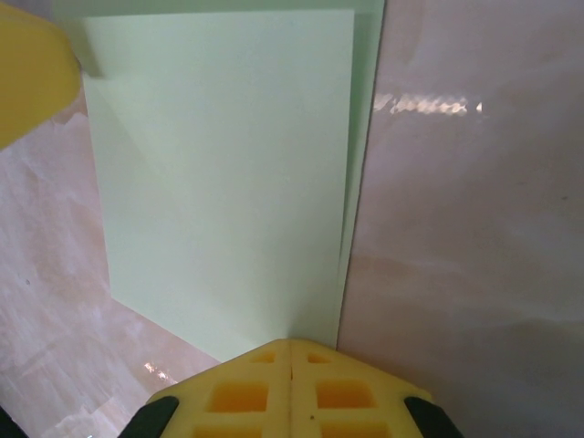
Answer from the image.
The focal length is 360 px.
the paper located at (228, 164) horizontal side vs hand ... left
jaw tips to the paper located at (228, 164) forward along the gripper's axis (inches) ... 0.6
